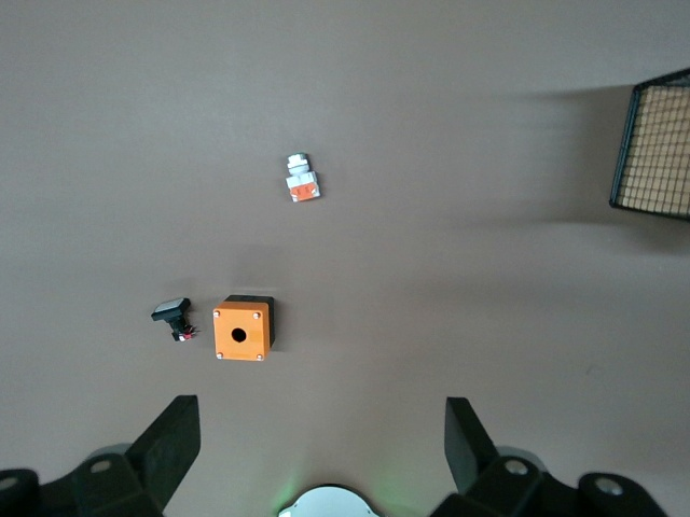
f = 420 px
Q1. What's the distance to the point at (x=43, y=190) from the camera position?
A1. 62.6 centimetres

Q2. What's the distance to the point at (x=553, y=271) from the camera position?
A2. 59.5 centimetres

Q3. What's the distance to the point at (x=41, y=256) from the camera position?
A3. 65.3 centimetres

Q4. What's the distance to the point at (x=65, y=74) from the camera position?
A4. 58.4 centimetres

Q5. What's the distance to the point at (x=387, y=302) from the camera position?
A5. 62.6 centimetres

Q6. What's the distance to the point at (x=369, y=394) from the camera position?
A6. 66.5 centimetres

